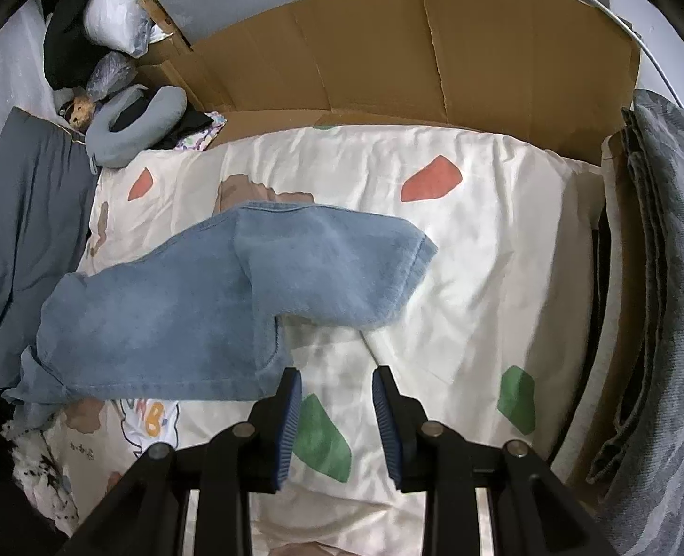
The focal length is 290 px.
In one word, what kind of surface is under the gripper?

Sheet

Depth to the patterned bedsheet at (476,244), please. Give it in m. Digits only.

0.243

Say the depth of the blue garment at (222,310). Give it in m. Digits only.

0.303

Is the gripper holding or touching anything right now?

No, the gripper's jaws are open and not holding anything.

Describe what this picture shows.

A black two-jaw gripper is above a cream patterned sheet with a blue garment lying on it, with cardboard behind and other fabric items around the edges.

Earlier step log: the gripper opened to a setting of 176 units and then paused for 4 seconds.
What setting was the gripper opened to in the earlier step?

The gripper was opened to a setting of 176 units.

